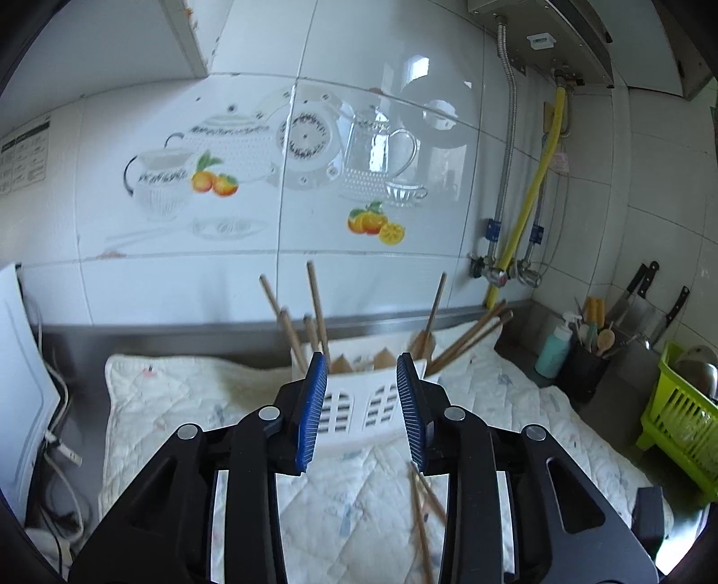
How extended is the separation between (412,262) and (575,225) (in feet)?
1.53

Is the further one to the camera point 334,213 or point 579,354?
point 579,354

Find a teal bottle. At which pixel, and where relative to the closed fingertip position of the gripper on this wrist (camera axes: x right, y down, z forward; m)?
(554,353), offset (0.445, 0.109, 0.383)

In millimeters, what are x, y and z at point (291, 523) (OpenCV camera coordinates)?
(-76, 252, 213)

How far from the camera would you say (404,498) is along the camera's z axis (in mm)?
262

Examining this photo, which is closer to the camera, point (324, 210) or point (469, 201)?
point (324, 210)

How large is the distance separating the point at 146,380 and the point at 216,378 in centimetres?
12.2

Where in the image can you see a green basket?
(682,422)

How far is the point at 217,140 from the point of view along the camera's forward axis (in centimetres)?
28.3

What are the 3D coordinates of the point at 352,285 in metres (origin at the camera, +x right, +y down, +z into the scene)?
(-0.014, -0.009, 0.444)

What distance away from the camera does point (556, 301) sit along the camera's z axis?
59.7 centimetres

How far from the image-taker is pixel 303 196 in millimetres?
359

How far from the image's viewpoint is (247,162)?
12.21 inches

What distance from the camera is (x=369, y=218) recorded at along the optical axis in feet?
1.34

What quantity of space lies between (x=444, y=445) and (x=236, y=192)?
35.9 cm

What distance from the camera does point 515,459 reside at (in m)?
0.06

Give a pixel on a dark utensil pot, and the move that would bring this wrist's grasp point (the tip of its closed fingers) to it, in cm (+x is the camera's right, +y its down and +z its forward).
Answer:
[588,364], offset (49.6, 12.6, 30.7)

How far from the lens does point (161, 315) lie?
33.5 centimetres

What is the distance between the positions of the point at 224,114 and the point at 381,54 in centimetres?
24.9

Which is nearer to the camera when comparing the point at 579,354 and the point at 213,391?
the point at 213,391
